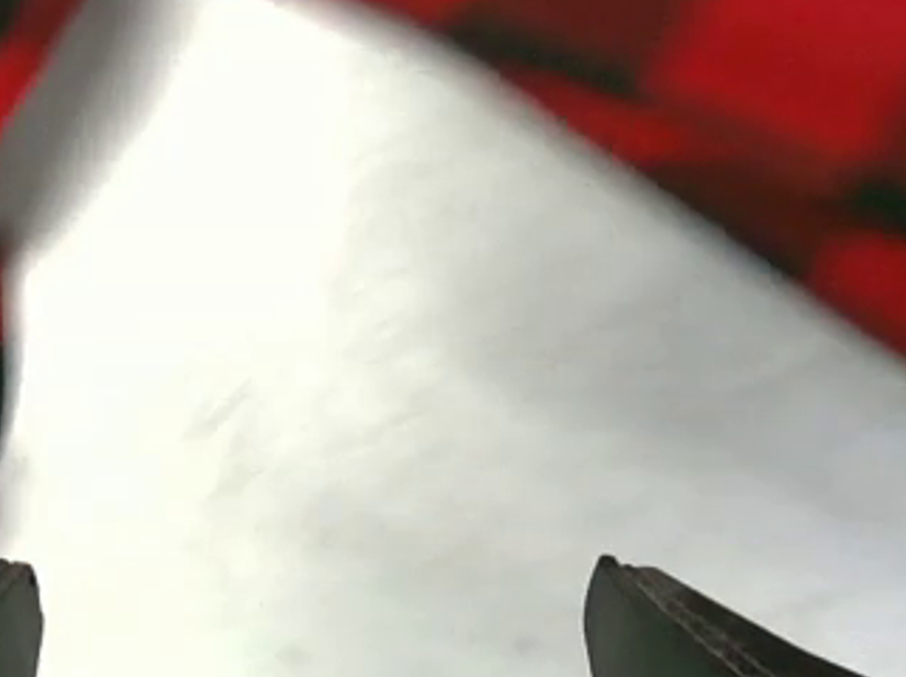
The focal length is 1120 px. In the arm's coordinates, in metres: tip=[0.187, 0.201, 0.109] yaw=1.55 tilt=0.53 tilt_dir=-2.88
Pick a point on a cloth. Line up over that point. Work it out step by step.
Cloth: pixel (887, 7)
Where the gripper would land: (373, 346)
Gap right in the picture ≈ 0.089 m
Gap up in the picture ≈ 0.072 m
Picture right, in the arm's axes = (cos(yaw), sin(yaw)) = (cos(1.55), sin(1.55)) = (0.021, 1.000)
Picture up, in the arm's axes = (-sin(yaw), cos(yaw)) = (-1.000, 0.021)
Move = gap right · picture right + gap up · picture up = 0.089 · (0.021, 1.000) + 0.072 · (-1.000, 0.021) = (-0.070, 0.091) m
Goal = tip + move = (0.187, 0.201) + (-0.070, 0.091) = (0.117, 0.292) m
Distance to move = √((-0.070)² + 0.091²) = 0.115 m
Lined up already (within 0.02 m)? 0.115 ≥ 0.02, so no
